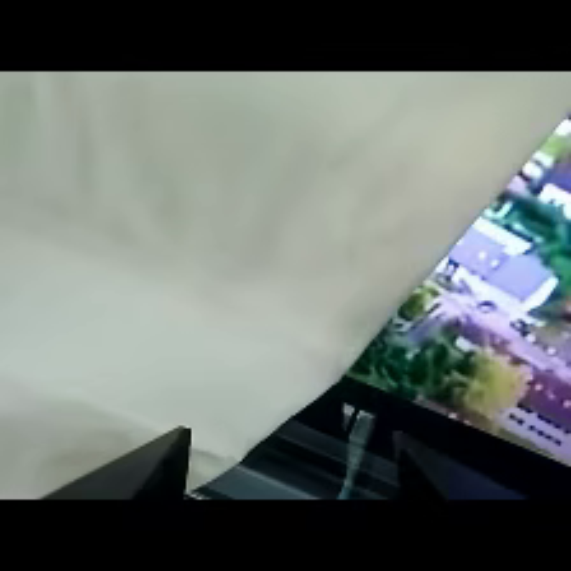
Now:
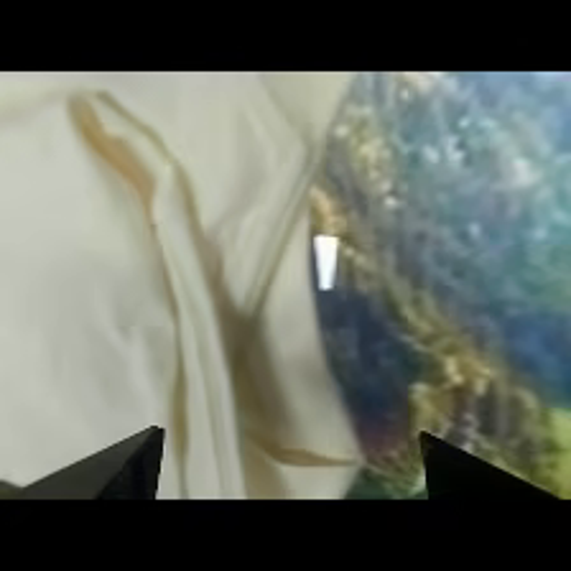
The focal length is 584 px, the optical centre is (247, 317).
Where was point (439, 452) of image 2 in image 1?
on the gripper
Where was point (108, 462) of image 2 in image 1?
on the gripper
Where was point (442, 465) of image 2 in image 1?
on the gripper
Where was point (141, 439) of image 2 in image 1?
on the gripper
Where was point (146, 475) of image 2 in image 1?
on the gripper
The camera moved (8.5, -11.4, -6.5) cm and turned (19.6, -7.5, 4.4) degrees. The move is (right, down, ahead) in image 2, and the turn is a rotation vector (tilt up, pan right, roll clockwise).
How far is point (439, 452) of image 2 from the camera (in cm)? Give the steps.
Same point in image 1: it moves with the camera, so can't triangulate
Depth by eye ~ 15.4 cm
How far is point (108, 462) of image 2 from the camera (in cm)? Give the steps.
Same point in image 1: it moves with the camera, so can't triangulate
Depth by eye ~ 12.7 cm
